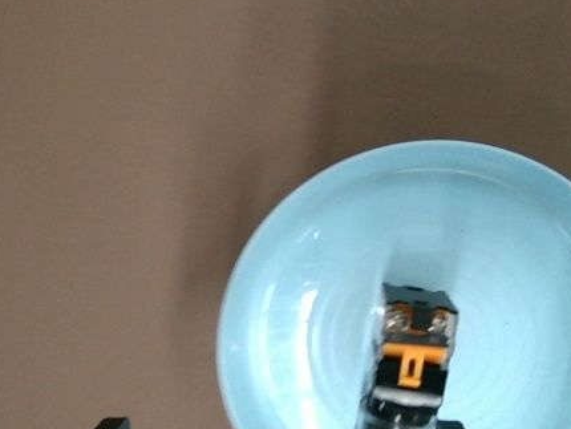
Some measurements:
the orange switch @ 410,365 distance from the spot at 166,121 ... 15 centimetres
the orange switch @ 410,365 observed depth ... 20 centimetres
the spot at 383,372 to the spot at 262,16 dist ... 16 centimetres
camera range to the spot at 490,230 ... 22 centimetres
the spot at 262,16 depth estimate ... 23 centimetres
